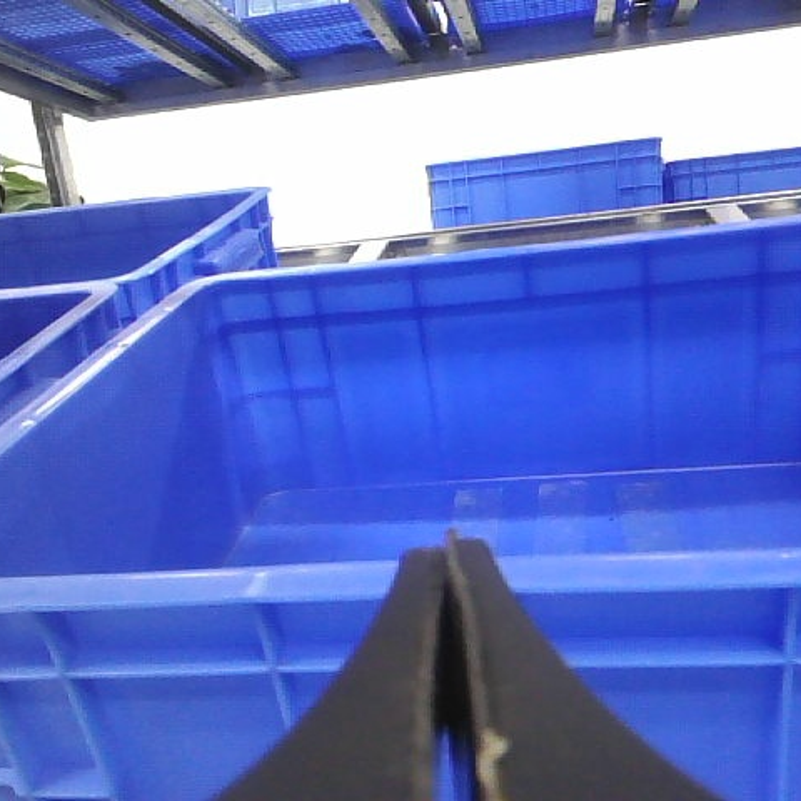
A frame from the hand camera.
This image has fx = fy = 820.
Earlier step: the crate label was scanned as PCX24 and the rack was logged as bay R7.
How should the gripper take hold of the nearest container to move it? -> Grip its rim firmly and keep it level.
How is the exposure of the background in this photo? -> The background is overexposed and looks almost pure white.
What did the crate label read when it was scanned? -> PCX24
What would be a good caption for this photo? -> A dark gripper points toward an open blue plastic crate, with more blue crates around it.
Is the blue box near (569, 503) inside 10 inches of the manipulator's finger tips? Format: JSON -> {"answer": false}
